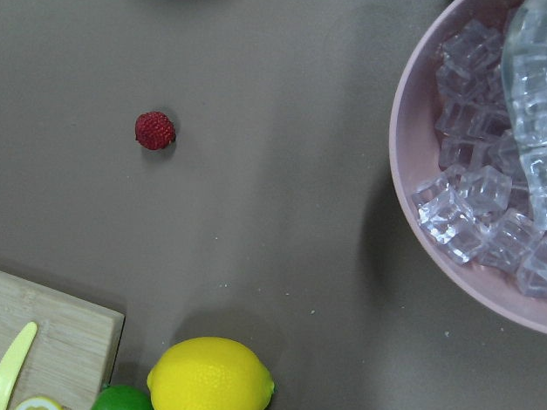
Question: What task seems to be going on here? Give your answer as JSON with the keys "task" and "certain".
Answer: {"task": "possibly handling fruit and ice-like cubes, as if preparing a drink or snack", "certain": false}

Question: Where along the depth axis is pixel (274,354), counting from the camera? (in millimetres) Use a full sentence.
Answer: The distance between the lens and pixel (274,354) is 322 millimeters.

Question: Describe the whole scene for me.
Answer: A pink bowl filled with clear, ice-like cubes sits at the right on a plain grey-brown surface. A small, bumpy red berry lies by itself at the upper left. At the lower left there is a light wooden board with a yellow-green utensil and a round slice on it, next to a lemon and a green round object.

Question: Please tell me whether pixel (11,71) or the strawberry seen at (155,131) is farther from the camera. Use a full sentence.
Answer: Of pixel (11,71) and the strawberry seen at (155,131), the one farther from the camera is pixel (11,71).

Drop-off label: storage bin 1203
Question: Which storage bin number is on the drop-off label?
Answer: The label gives storage bin 1203.

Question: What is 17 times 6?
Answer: It's 102.

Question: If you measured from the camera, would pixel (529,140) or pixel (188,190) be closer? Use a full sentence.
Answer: Of pixel (529,140) and pixel (188,190), nearest the camera position is pixel (529,140).

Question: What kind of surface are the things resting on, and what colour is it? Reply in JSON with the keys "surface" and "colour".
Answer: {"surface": "smooth flat surface, like a table or counter", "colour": "grey-brown"}

